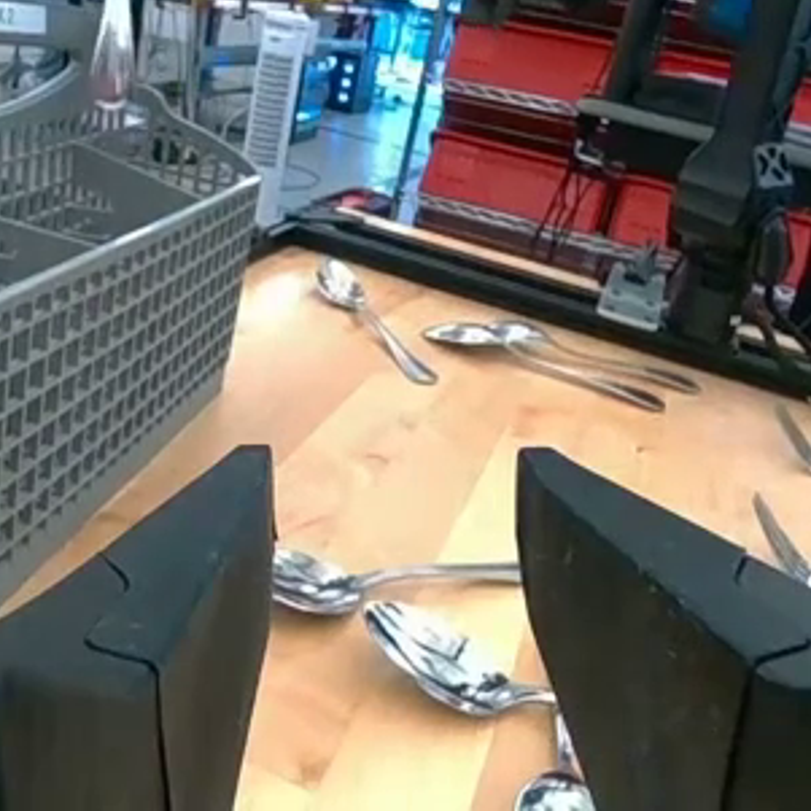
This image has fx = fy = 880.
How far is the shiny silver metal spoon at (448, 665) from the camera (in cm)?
32.6
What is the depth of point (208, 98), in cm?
476.6
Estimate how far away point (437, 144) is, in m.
2.697
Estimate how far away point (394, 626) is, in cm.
34.3
